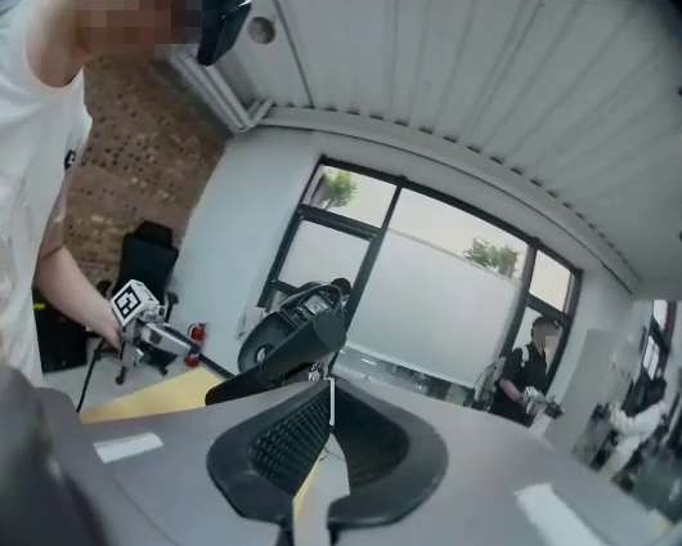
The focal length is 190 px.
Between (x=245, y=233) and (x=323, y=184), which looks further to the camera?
(x=323, y=184)

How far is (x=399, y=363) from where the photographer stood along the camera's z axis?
1785 millimetres

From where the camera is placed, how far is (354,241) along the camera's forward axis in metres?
1.949

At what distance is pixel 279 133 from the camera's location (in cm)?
189.5

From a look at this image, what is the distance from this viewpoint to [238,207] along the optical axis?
184.6 centimetres

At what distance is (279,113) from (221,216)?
1.305 m

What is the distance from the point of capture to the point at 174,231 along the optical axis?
5.702 feet

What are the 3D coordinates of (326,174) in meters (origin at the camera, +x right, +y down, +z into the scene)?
(-0.161, -1.117, 2.082)

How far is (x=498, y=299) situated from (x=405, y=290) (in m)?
1.040

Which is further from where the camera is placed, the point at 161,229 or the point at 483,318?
the point at 483,318

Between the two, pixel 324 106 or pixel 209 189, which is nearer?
pixel 324 106

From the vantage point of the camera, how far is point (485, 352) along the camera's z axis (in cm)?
167.9

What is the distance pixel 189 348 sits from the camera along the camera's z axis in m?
0.297

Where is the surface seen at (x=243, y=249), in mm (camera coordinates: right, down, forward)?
(-954, -244, 1784)

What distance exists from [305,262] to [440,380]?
1892 mm

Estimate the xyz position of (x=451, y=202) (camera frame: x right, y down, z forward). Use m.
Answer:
(1.170, -0.758, 1.880)

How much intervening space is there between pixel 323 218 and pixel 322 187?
0.406m

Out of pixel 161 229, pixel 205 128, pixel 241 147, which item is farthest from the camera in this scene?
pixel 241 147

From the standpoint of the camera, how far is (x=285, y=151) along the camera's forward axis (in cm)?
186.0

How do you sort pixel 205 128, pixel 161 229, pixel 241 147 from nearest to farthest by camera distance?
1. pixel 161 229
2. pixel 205 128
3. pixel 241 147

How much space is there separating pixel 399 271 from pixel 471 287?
78.2 cm

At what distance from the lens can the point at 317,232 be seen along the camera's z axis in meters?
2.002

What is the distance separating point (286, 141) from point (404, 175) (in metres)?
1.325
